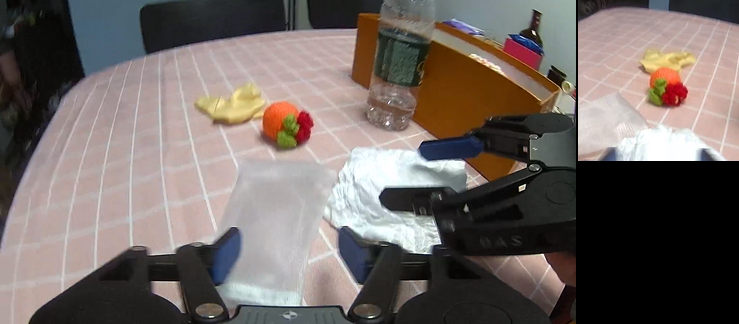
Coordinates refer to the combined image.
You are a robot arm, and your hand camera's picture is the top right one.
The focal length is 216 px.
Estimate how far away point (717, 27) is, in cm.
57.5
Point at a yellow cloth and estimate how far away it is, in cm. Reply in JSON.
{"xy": [668, 60], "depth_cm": 36.5}
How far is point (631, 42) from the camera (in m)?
0.461
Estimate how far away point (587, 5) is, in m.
2.566
